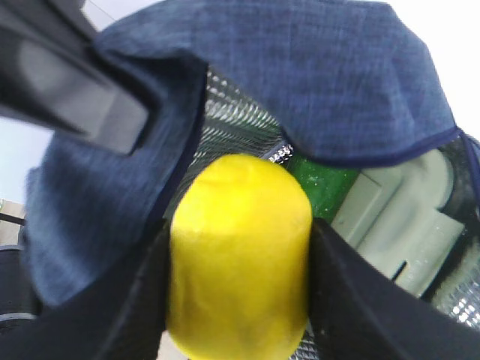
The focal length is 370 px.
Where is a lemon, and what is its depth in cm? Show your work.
Position in the image: (242, 221)
Edges: (172, 255), (307, 261)
Size in the image = √((307 - 172)² + (261 - 255)²) = 135 px
Real size ≈ 3.9 cm
Distance from the camera = focal length × real size / size in the image = 370 × 3.9 / 135 = 10.7 cm
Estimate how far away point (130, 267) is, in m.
0.087
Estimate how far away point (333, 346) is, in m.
0.087
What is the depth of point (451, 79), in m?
0.357
